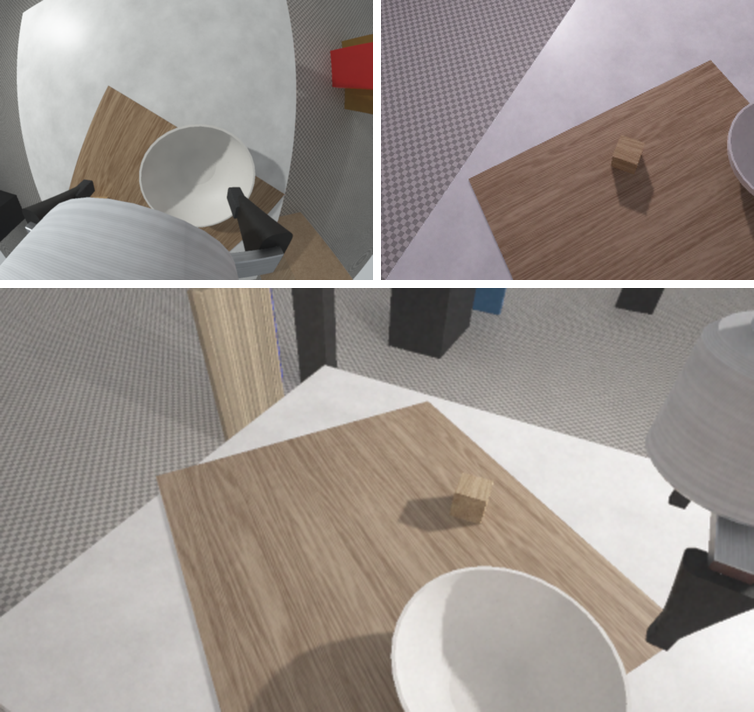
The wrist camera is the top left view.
### How far does the hand have to reach forward to get level with the bowl?
16.7 centimeters.

### Tell me whether the bowl is left or right of the end effector.
Right.

